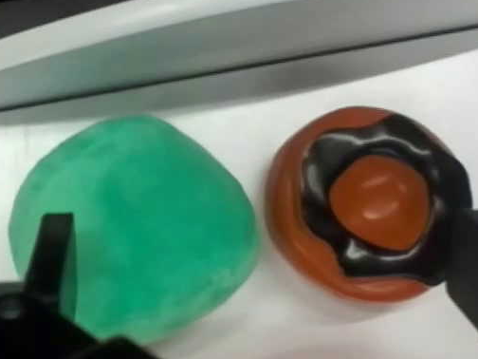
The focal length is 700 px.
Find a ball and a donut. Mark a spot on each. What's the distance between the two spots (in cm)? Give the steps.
Ball: at (152, 228), depth ~ 16.9 cm
Donut: at (377, 201), depth ~ 20.2 cm
Gap in the image plane ~ 6.6 cm
Depth gap = 20.2 - 16.9 = 3.3 cm
Distance = sqrt(gap in the image plane**2 + depth gap**2) = sqrt(6.6**2 + 3.3**2) = 7.4 cm
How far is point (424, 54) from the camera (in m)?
0.236
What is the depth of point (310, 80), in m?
0.236
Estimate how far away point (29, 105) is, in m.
0.240
